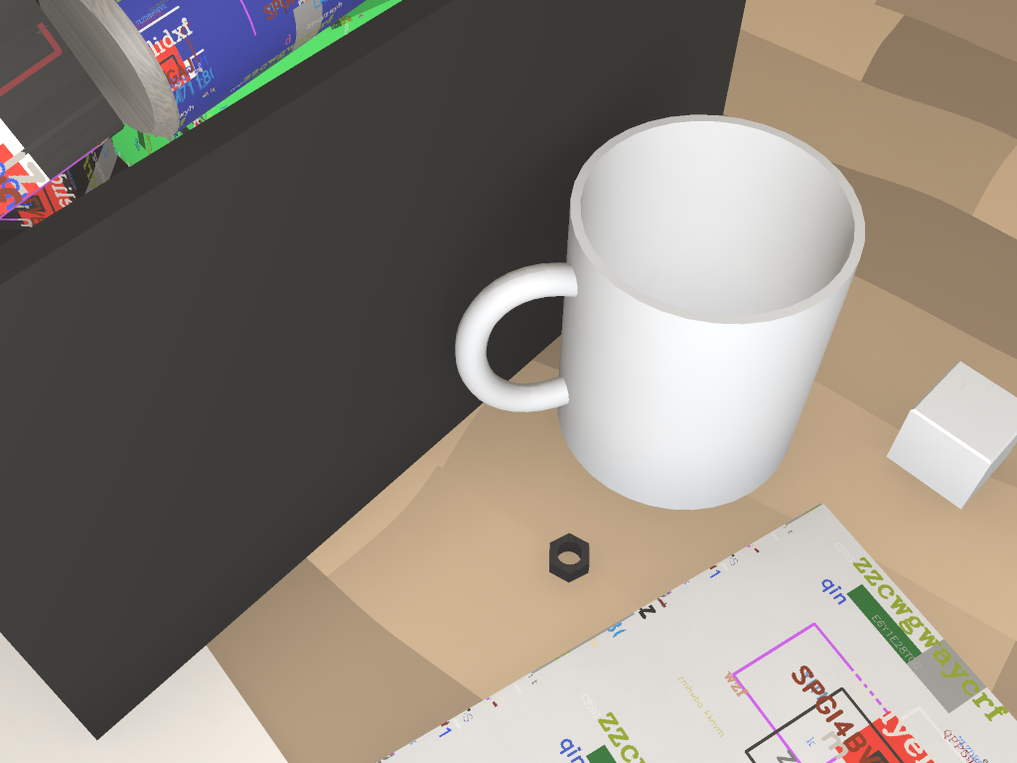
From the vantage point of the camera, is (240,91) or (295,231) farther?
(240,91)

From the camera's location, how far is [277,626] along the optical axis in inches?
13.76

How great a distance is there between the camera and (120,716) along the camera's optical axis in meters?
0.327

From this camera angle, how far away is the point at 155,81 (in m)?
0.281

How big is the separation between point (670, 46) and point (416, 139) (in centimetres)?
11.7

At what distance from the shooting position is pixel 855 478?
38.3cm

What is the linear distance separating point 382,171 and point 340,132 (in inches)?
0.89

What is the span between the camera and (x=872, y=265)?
44.2 centimetres

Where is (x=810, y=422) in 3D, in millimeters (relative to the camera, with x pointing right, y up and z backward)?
(109, -15, -397)

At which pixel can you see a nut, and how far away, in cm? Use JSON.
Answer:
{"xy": [571, 546], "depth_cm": 36.3}

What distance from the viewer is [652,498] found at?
0.372 meters

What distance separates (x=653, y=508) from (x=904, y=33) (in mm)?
300

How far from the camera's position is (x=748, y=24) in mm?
537

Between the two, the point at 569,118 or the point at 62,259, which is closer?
the point at 62,259

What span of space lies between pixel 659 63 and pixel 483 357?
111 mm

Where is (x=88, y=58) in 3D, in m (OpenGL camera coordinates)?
(-0.113, 0.087, -0.297)

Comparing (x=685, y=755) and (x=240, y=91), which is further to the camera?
(x=240, y=91)

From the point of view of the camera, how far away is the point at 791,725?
0.317m
